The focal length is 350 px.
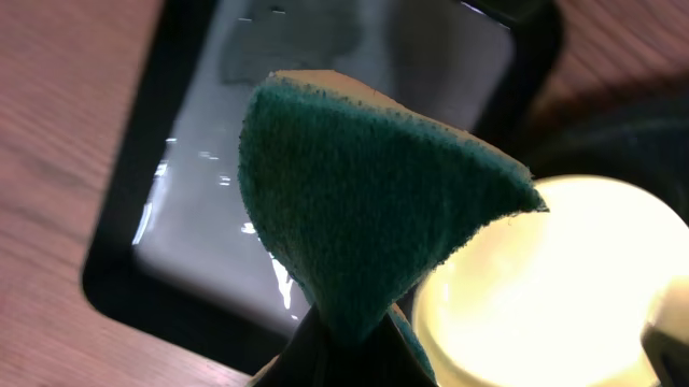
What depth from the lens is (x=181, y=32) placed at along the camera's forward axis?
187 millimetres

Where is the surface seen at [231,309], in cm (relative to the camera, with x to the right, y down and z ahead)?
(-8.4, 8.5, 25.6)

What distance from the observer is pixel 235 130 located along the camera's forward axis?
221 mm

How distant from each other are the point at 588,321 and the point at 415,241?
256 millimetres

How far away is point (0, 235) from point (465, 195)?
0.329 m

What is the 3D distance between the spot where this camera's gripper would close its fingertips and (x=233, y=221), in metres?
0.162

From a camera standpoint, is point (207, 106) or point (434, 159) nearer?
point (434, 159)

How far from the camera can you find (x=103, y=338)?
27.2 centimetres

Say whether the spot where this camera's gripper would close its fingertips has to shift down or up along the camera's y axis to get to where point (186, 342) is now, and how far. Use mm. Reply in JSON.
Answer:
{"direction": "down", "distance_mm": 63}

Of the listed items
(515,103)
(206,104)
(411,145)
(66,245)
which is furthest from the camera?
(66,245)

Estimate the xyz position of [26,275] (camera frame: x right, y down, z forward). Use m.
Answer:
(-0.239, 0.062, 0.259)

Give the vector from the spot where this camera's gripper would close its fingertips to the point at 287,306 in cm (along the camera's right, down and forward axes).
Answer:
(-4.2, 4.9, 15.9)

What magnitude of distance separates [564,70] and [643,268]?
0.480 ft

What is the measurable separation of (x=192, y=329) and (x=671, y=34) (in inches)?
13.73

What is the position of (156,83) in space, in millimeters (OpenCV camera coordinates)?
(-102, -59, 187)

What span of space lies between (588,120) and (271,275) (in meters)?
0.228

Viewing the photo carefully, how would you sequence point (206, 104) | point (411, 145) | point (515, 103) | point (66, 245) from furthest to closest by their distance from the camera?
point (66, 245)
point (206, 104)
point (515, 103)
point (411, 145)

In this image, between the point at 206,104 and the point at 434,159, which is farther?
the point at 206,104

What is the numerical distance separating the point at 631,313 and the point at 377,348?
27.3 cm

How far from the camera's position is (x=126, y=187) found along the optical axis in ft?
0.672

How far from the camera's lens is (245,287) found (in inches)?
9.89

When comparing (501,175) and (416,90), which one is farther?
(416,90)

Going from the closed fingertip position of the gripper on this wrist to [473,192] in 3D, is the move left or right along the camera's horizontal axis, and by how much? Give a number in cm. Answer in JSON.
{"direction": "right", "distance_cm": 2.7}

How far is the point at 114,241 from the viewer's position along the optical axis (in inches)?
8.61

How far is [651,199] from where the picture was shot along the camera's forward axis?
20.7 cm

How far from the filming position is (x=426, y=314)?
0.244 meters

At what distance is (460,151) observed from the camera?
7.1cm
